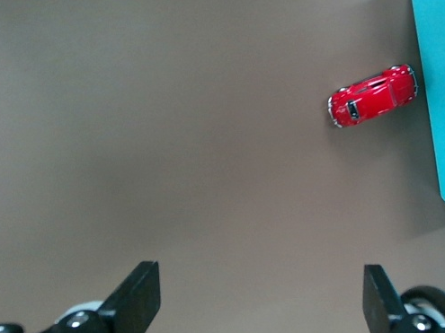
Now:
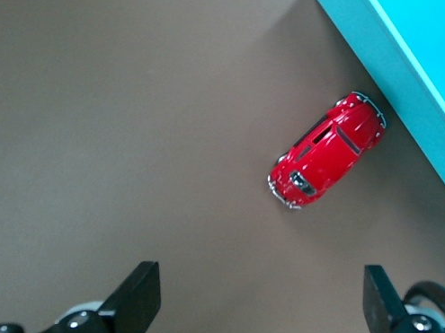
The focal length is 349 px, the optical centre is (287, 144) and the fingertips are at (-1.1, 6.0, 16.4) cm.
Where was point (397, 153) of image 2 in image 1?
[414, 117]
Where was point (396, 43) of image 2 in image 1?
out of view
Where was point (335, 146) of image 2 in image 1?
[383, 94]
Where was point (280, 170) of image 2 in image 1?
[339, 97]
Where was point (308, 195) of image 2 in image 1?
[352, 119]
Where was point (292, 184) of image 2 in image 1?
[346, 108]
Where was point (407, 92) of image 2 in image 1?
[444, 80]
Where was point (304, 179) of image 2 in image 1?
[355, 107]
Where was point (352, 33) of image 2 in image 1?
[425, 25]
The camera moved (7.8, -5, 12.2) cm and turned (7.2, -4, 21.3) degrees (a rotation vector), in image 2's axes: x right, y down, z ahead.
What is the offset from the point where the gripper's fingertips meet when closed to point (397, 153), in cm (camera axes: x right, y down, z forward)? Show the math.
Match in image 1: (414, 117)
Lens distortion: small
Corrected for the turn = (414, 117) rotated by (-7.2, 4, -21.3) degrees = (429, 110)
Disparity in y = 110 − 153 = -43 px
Pixels from centre = 110 − 144 = -34 px
Depth = (focal length × move down − pixels from centre × move ahead) / disparity = (349 × (-5) − (-34) × 12.2) / (-43) = (-1745 − (-414.8)) / (-43) = -1330.2 / (-43) = 30.9 cm
Right of the camera ≈ 9.9 cm
Down from the camera ≈ 0.9 cm
From the fingertips = (right, down, depth) − fingertips = (9.9, 0.9, 30.9) − (-1.1, 6.0, 16.4) = (11.0, -5.1, 14.5) cm
Would the fingertips close on that exact spot? no
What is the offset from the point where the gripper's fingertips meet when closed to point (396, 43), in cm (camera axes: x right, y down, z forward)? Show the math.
Match in image 1: out of view, so can't triangulate
Depth ≈ 20.5 cm
Right of the camera = (x − centre x) × depth / focal length = (396 − 287) × 20.5 / 349 = 6.4 cm
Down from the camera = (y − centre y) × depth / focal length = (43 − 144) × 20.5 / 349 = -5.9 cm
From the fingertips = (right, down, depth) − fingertips = (6.4, -5.9, 20.5) − (-1.1, 6.0, 16.4) = (7.5, -11.9, 4.1) cm
Would the fingertips close on that exact spot? no
